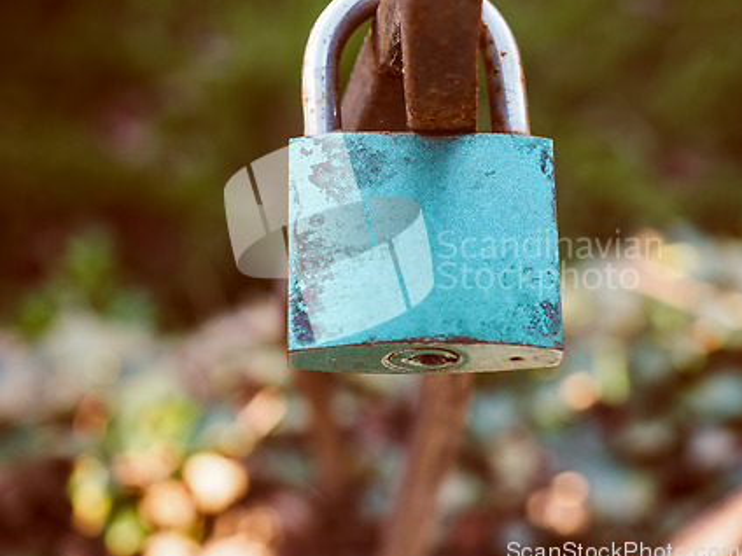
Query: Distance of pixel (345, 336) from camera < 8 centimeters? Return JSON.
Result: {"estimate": false}
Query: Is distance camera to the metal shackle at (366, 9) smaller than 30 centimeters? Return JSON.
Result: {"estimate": true}
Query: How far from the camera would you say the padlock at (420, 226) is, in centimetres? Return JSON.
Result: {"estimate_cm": 17.1}
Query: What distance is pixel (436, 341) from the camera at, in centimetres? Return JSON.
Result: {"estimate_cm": 16.6}
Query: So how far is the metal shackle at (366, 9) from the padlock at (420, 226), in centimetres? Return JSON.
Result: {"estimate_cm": 3.4}
